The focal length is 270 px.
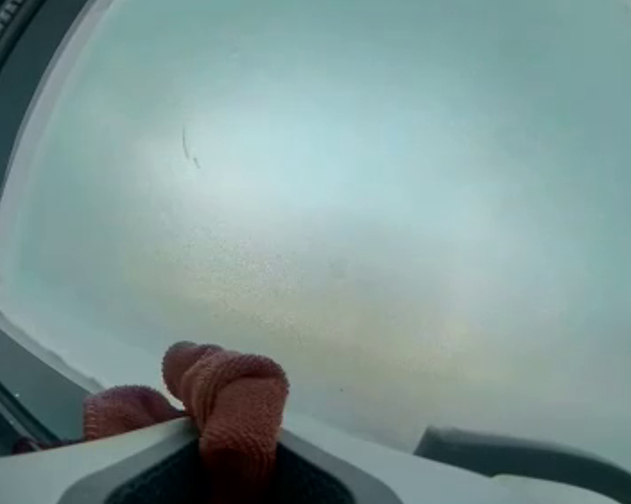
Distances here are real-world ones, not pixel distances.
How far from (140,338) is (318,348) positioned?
0.097m

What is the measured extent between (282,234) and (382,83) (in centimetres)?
10.1

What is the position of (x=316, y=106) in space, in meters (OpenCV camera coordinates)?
(0.003, -0.078, 0.143)

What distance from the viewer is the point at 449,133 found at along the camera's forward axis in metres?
0.136

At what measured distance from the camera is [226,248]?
0.426 ft

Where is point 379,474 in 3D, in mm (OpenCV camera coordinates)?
(21, 59, 61)

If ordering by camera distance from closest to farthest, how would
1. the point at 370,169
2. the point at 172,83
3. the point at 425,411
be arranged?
the point at 425,411 < the point at 370,169 < the point at 172,83

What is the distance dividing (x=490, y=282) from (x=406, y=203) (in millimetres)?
53

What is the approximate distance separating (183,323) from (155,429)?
0.201 feet

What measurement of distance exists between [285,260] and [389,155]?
7.3cm

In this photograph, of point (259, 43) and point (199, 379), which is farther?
point (259, 43)

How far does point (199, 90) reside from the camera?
15.2cm

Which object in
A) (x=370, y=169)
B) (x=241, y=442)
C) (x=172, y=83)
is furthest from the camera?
(x=172, y=83)

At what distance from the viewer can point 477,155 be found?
5.26 inches

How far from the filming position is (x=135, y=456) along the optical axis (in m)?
0.050

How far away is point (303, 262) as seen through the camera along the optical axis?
127mm

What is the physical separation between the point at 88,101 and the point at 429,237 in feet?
0.871

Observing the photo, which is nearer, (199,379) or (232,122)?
(199,379)

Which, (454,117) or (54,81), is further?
(54,81)

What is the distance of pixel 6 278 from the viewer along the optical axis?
138 mm

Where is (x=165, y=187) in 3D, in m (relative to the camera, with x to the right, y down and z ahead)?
(-0.084, -0.040, 0.140)

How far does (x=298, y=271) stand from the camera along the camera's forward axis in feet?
0.413

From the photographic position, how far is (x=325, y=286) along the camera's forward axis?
0.124 m
